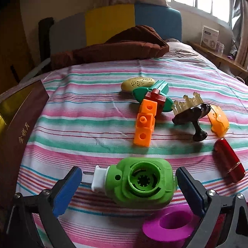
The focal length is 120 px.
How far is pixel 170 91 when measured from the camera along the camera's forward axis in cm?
23.9

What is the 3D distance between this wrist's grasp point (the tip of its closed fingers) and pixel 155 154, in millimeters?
39

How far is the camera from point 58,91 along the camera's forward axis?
260mm

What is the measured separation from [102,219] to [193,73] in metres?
0.43

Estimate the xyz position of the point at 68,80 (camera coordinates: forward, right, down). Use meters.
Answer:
(0.289, -0.158, -0.127)

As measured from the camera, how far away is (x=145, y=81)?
0.22m

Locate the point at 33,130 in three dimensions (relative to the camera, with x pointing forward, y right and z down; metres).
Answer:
(0.174, -0.173, 0.009)

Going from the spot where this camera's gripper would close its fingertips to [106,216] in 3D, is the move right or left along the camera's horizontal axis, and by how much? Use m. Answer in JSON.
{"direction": "left", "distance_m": 0.026}

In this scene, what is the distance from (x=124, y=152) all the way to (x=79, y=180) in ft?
0.22

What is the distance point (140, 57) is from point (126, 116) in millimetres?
287

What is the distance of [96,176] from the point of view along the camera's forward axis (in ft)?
0.33

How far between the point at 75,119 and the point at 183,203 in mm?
199

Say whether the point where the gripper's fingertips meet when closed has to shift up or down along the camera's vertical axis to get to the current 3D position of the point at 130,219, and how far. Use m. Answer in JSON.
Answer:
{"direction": "down", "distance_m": 0.049}

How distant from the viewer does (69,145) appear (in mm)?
155

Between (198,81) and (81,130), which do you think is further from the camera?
(198,81)

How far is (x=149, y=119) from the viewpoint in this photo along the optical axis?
5.58 inches

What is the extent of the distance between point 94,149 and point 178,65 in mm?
391

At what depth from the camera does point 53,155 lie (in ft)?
0.47

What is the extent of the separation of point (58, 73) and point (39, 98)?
21.3 centimetres

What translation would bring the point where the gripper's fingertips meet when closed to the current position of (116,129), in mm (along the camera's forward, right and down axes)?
(47, -17, -39)

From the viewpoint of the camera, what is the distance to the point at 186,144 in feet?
0.49

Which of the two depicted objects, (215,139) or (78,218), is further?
(215,139)

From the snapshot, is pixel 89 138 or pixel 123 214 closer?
pixel 123 214

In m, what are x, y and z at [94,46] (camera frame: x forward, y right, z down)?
(0.377, -0.117, -0.308)

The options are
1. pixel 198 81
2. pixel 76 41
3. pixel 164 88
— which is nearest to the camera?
pixel 164 88

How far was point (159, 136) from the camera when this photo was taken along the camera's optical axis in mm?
162

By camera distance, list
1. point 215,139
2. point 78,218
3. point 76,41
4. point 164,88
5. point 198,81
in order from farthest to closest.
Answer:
1. point 76,41
2. point 198,81
3. point 164,88
4. point 215,139
5. point 78,218
